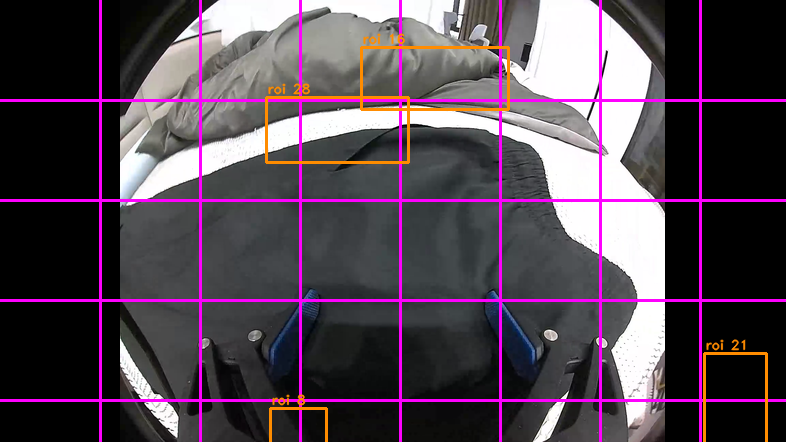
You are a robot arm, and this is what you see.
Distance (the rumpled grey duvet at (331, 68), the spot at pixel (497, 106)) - 38.7 cm
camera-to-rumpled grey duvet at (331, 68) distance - 32.6 cm
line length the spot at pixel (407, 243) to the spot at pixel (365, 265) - 3.0 cm
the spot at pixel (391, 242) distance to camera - 13.3 cm
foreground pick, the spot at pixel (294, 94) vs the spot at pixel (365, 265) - The spot at pixel (365, 265)
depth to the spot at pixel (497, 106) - 38.9 cm
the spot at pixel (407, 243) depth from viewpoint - 13.3 cm
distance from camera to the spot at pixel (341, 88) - 36.6 cm
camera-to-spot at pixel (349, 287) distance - 11.7 cm
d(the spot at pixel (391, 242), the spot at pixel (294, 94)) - 45.6 cm
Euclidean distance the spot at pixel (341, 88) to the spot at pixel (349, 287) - 44.3 cm
